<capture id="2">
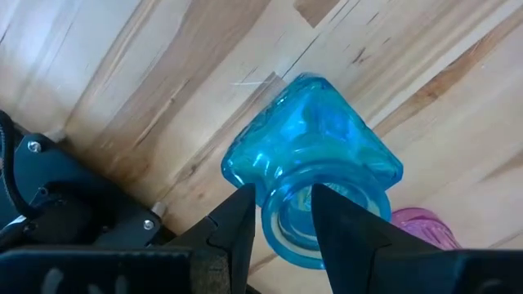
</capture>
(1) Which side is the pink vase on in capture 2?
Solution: Right
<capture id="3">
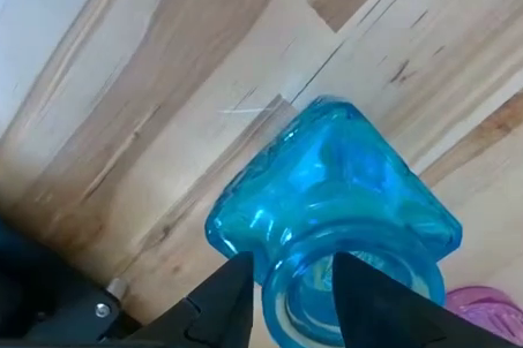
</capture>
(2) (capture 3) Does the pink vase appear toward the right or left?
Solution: Right
